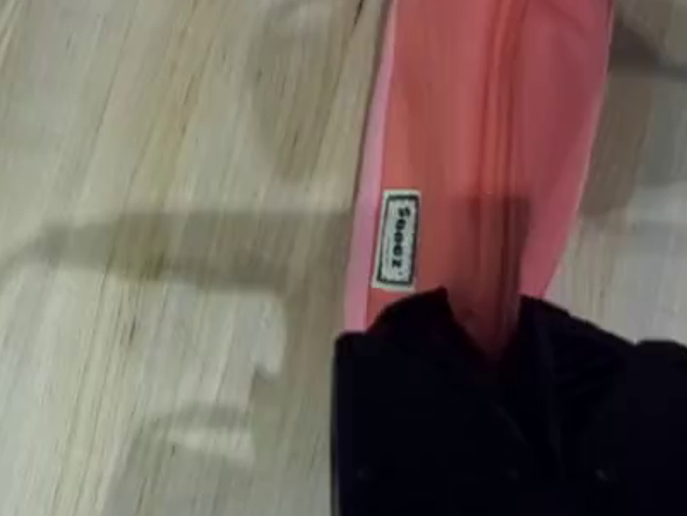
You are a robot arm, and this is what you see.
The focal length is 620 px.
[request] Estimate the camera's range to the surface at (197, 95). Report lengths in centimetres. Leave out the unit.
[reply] 26.2
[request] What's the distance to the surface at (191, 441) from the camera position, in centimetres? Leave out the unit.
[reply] 25.3
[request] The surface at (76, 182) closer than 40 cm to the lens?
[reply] Yes.
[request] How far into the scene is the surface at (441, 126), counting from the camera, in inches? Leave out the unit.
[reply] 7.2
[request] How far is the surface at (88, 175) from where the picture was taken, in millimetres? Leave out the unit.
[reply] 255
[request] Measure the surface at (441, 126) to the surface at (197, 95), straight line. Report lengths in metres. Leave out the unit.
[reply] 0.123
